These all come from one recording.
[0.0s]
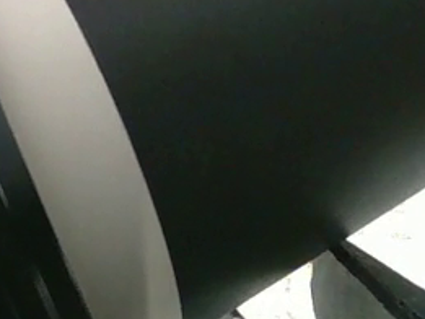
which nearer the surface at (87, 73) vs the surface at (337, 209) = surface at (87, 73)
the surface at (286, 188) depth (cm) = 9.9
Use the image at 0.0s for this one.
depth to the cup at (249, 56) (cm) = 9.4
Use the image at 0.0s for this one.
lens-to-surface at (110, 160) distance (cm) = 8.4
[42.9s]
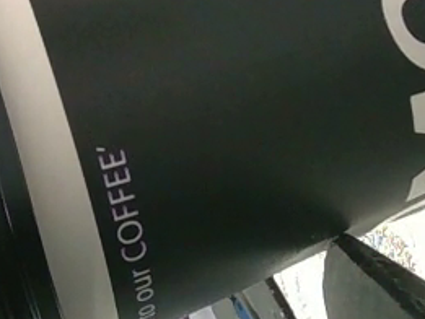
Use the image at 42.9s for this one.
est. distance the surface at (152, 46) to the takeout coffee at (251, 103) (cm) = 1.9
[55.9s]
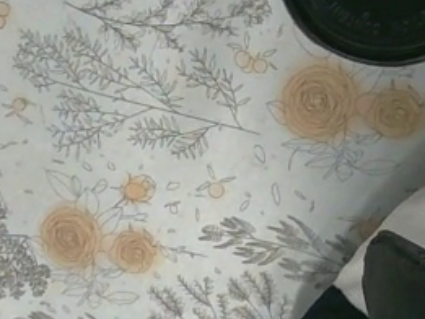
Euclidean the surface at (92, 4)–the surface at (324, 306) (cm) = 21.6
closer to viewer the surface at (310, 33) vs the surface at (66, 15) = surface at (310, 33)
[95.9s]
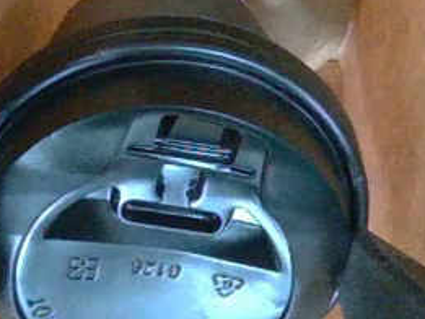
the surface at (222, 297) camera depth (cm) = 14.6
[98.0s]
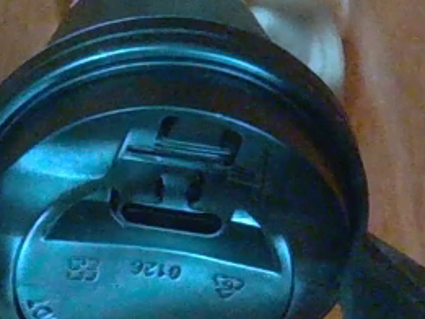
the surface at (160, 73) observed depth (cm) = 11.6
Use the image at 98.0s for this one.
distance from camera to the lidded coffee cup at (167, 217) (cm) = 11.7
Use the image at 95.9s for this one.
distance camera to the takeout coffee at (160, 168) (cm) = 13.2
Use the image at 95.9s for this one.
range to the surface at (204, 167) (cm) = 13.2
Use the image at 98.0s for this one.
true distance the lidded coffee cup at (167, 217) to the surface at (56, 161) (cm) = 2.0
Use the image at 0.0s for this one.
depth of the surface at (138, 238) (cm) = 8.7
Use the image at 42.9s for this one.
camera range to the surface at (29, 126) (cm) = 10.2
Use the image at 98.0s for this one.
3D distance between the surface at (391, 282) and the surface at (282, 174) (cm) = 2.3
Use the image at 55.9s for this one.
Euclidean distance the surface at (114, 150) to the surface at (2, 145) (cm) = 7.4
